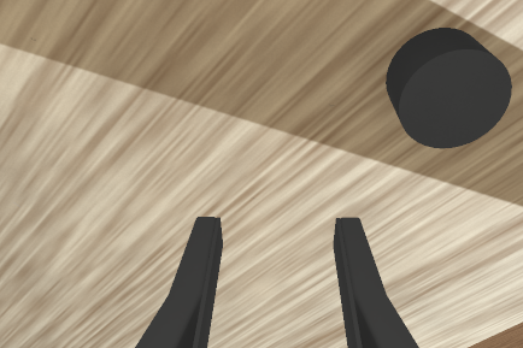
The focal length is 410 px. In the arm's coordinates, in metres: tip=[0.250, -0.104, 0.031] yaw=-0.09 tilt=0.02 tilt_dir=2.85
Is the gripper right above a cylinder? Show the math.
Cylinder: pixel (447, 88)
Going straight down, the gripper lands at: (282, 89)
Gap right in the picture ≈ 0.062 m
Gap up in the picture ≈ 0.014 m
Picture right, in the arm's axes = (cos(yaw), sin(yaw)) = (cos(-0.09), sin(-0.09)) = (0.996, -0.090)
Picture up, in the arm's axes = (-sin(yaw), cos(yaw)) = (0.090, 0.996)
Move = gap right × picture right + gap up × picture up = 0.062 × (0.996, -0.090) + 0.014 × (0.090, 0.996) = (0.063, 0.008) m
Target = tip + move = (0.250, -0.104) + (0.063, 0.008) = (0.313, -0.096) m
Length of the move = √(0.063² + 0.008²) = 0.064 m
Lined up (within 0.02 m)? 0.064 ≥ 0.02, so no
